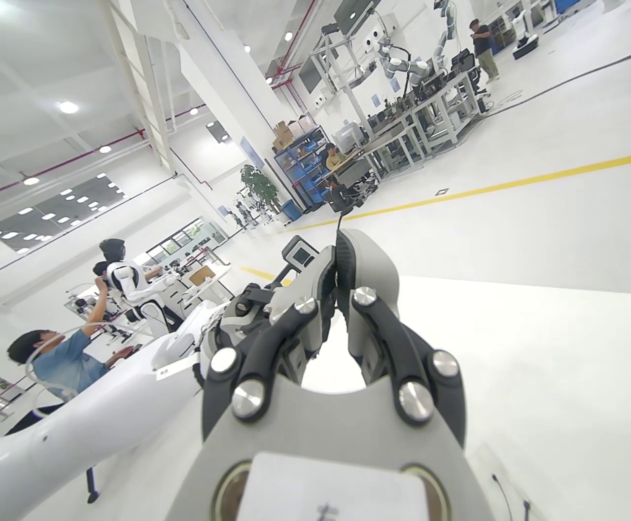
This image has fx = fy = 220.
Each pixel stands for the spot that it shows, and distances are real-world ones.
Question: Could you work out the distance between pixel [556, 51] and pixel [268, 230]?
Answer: 659 cm

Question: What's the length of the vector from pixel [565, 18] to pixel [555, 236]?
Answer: 636 cm

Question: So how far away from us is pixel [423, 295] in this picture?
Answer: 52 cm

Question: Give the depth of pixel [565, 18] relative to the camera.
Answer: 431 cm

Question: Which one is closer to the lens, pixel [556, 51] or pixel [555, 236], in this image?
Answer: pixel [555, 236]

